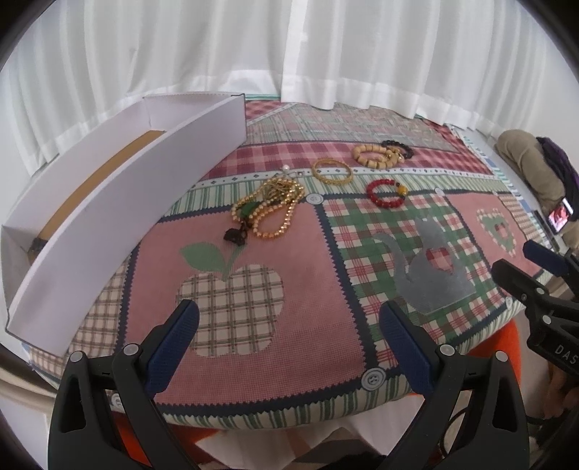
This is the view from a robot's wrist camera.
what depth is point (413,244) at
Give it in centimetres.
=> 26.3 cm.
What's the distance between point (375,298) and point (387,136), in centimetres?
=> 41.9 cm.
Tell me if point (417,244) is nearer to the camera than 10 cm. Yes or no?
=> No.
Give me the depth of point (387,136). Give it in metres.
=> 0.458 m.
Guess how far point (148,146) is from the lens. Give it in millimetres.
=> 215 mm.
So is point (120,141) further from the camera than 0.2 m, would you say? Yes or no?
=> Yes.
